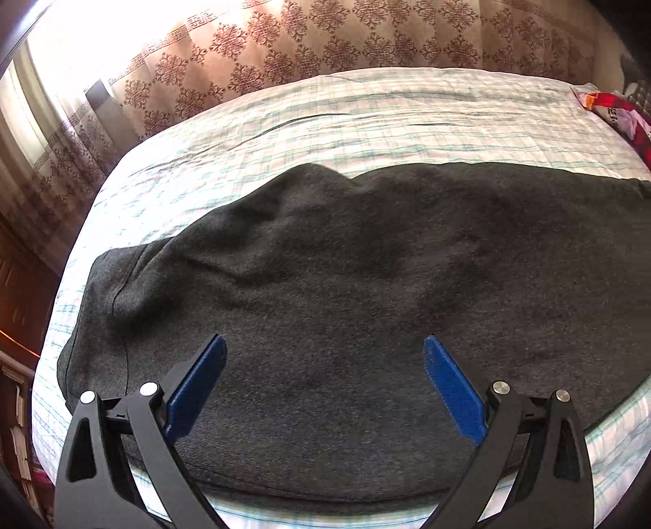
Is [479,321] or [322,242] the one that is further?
[322,242]

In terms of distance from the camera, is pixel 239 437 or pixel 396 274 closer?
pixel 239 437

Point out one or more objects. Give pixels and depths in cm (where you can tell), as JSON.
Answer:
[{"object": "bookshelf", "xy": [16, 427]}, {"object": "bed", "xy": [387, 118], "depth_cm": 31.8}, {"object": "dark grey pants", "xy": [346, 285], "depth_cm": 17.3}]

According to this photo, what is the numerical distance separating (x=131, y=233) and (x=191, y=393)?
0.347m

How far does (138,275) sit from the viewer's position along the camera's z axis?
0.200 meters

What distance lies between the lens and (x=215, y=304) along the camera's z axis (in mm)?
180

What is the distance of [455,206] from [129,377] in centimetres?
31.2

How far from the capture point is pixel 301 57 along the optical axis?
1.780 feet

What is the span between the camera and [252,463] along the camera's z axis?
0.366 ft

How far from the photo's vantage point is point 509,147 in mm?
239

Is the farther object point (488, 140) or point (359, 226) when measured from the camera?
point (488, 140)

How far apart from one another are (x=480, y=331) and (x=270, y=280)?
0.152 m

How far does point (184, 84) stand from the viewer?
0.569 metres

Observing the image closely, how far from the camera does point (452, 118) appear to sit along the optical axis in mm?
294

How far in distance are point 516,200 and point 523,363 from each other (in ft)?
0.463

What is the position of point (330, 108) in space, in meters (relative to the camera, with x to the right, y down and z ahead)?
(0.012, -0.269, 0.358)

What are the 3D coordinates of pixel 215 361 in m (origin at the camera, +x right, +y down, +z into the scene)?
(-0.045, 0.039, 0.094)

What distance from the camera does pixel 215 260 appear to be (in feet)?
0.635
